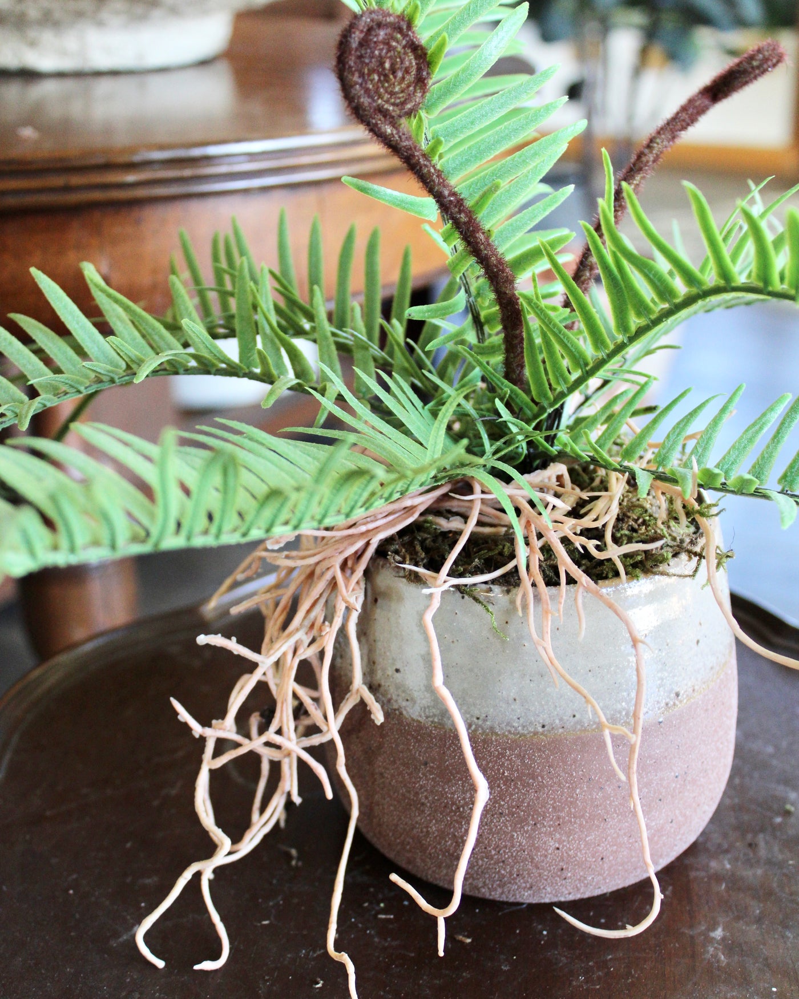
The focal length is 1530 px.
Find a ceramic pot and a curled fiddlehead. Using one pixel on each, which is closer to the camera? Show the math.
Ceramic pot: pixel (540, 734), depth ≈ 55.2 cm
Curled fiddlehead: pixel (384, 112), depth ≈ 49.5 cm
Compare the depths: 49.5 < 55.2
Closer: curled fiddlehead
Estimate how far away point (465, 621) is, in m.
0.546
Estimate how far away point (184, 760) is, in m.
0.709
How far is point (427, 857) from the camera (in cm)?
58.9
